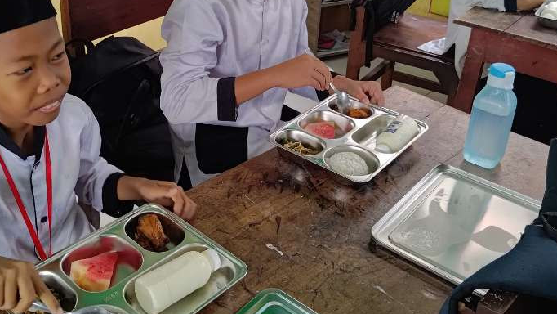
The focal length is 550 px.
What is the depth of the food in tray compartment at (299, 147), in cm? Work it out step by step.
Opposite edges: (285, 142), (317, 153)
Physical size ≈ 8.9 cm
Size in pixels = sqrt((317 - 285)^2 + (153 - 142)^2) = 34 px
Depth = focal length * physical size / size in pixels = 550 * 8.9 / 34 = 144.0 cm
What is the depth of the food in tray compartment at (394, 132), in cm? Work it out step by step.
Opposite edges: (378, 151), (414, 119)
Physical size ≈ 12.8 cm
Size in pixels = sqrt((414 - 378)^2 + (151 - 119)^2) = 48 px
Depth = focal length * physical size / size in pixels = 550 * 12.8 / 48 = 146.7 cm
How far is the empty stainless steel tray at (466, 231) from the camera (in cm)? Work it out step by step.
Opposite edges: (371, 236), (539, 202)
Physical size ≈ 36.9 cm
Size in pixels = sqrt((539 - 371)^2 + (236 - 202)^2) = 171 px
Depth = focal length * physical size / size in pixels = 550 * 36.9 / 171 = 118.7 cm
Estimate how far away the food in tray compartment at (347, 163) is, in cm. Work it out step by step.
Opposite edges: (327, 163), (367, 163)
Physical size ≈ 9.9 cm
Size in pixels = 367 - 327 = 40 px
Depth = focal length * physical size / size in pixels = 550 * 9.9 / 40 = 136.1 cm
